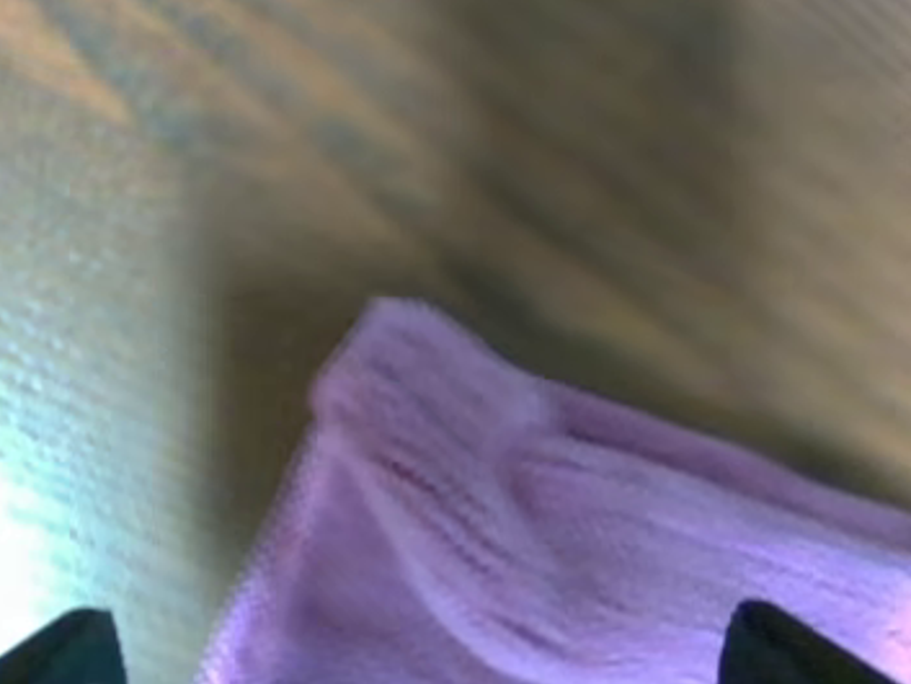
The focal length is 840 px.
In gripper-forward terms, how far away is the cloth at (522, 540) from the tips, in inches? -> 2.9
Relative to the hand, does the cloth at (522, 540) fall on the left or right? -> right
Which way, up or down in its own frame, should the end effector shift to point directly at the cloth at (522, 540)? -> down
